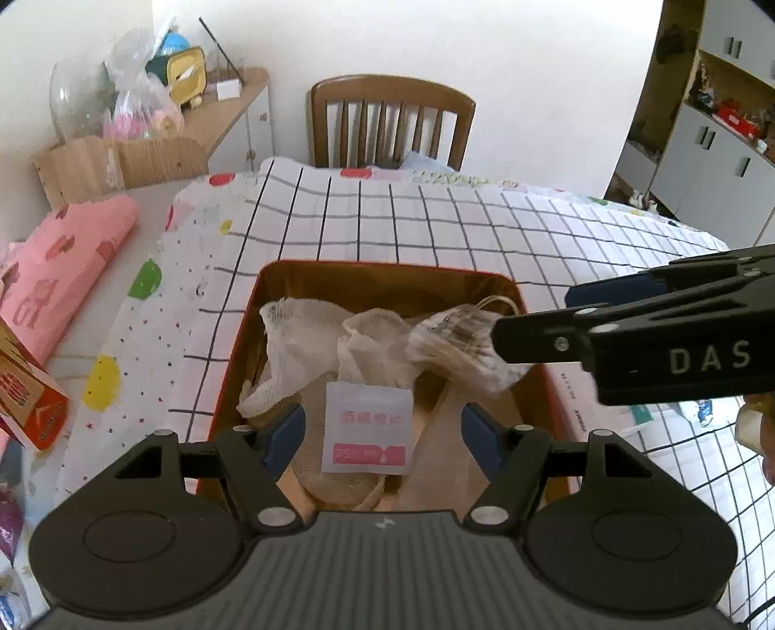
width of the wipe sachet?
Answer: 0.049 m
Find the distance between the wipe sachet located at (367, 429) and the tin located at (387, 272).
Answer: 0.112 m
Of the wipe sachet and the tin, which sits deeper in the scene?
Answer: the tin
